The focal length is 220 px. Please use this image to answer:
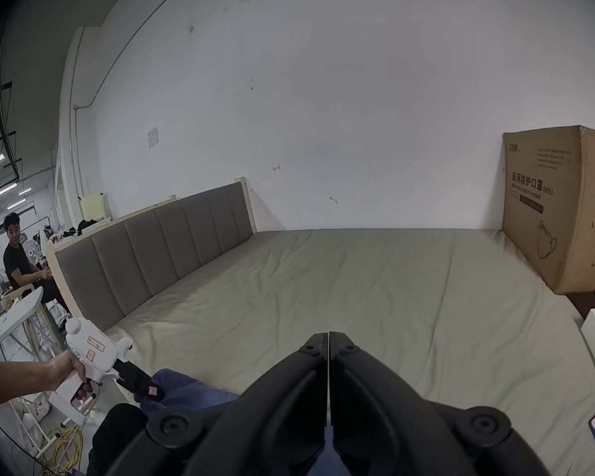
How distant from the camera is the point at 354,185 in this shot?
1.116 meters

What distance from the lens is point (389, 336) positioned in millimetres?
432

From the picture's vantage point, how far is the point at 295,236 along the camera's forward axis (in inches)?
48.97

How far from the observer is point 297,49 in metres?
0.957

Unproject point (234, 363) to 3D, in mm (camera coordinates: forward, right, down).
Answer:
(444, -153, 283)

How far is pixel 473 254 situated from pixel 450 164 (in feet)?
1.549

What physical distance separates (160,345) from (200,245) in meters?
0.639

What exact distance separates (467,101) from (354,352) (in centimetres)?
119.9

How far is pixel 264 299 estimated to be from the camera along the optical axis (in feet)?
2.231

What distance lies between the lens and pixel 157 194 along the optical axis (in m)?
2.002

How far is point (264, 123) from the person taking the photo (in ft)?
3.993

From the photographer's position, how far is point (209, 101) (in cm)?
133.1

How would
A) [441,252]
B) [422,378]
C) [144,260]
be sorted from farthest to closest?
[144,260], [441,252], [422,378]

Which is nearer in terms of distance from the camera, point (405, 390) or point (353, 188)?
point (405, 390)

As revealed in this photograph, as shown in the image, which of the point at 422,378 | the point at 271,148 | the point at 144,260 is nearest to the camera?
the point at 422,378

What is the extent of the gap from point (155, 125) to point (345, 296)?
88.44 inches

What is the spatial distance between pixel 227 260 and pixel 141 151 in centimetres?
192.7

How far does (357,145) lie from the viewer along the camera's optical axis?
103.4cm

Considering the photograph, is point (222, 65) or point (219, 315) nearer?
point (219, 315)

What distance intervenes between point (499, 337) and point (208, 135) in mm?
1845

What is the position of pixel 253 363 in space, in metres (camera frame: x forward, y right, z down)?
(0.436, -0.106, 0.277)

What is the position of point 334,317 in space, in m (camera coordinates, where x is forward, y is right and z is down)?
(0.537, 0.091, 0.205)

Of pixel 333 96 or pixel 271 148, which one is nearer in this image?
pixel 333 96
